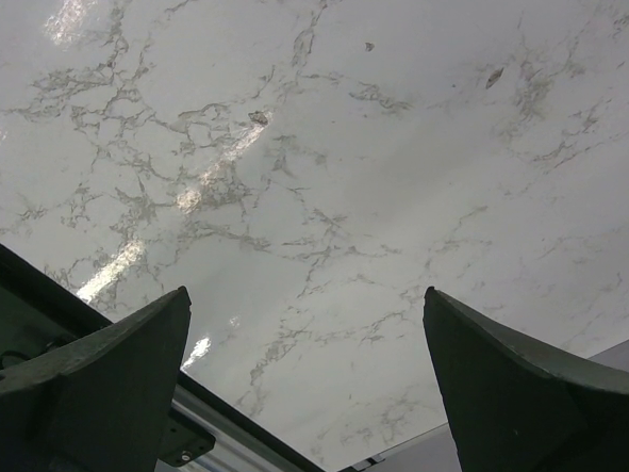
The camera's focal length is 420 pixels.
In terms of distance from the camera, does the point at (50, 168) exceed the point at (290, 410)? Answer yes or no.
=> No.
How far apart, point to point, are the point at (64, 145) and the point at (50, 168)? Give it in cm.
=> 2.3 cm.
Depth of the point at (29, 214) from the viewer? Give it in cm.
=> 31.5 cm.
Compared with the point at (279, 417), is the point at (64, 145) farther from the camera? Answer yes or no.
=> No.
Please report the distance between the lens and the point at (119, 285). Give it in cm.
=> 34.8 cm.
depth from camera for the point at (402, 156)
Give it in cm.
=> 28.7 cm.
